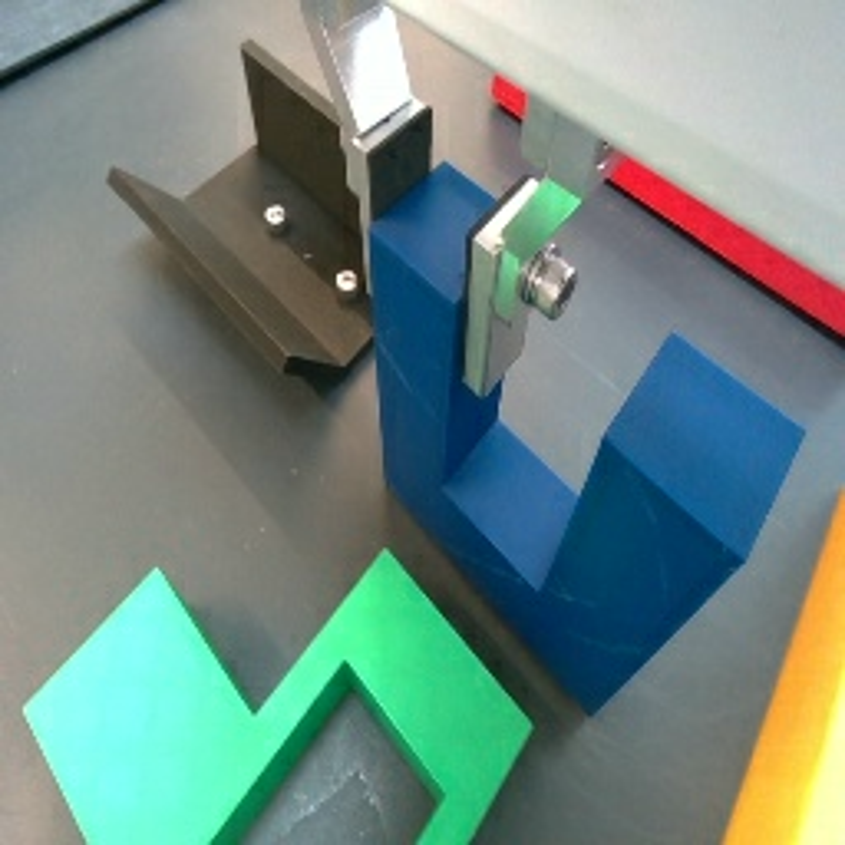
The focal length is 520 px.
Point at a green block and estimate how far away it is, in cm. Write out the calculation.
Position in the image: (146, 734)
Edges: (31, 701), (506, 695)
Size in the image = √((506 − 31)² + (701 − 695)²) = 475 px
Real size ≈ 13.8 cm
Depth = focal length × real size ÷ size in the image = 520 × 13.8 ÷ 475 = 15.1 cm
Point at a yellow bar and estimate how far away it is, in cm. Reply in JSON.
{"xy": [793, 790], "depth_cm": 14.7}
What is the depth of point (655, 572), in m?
0.115
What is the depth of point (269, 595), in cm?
19.3
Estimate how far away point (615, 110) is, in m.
0.068
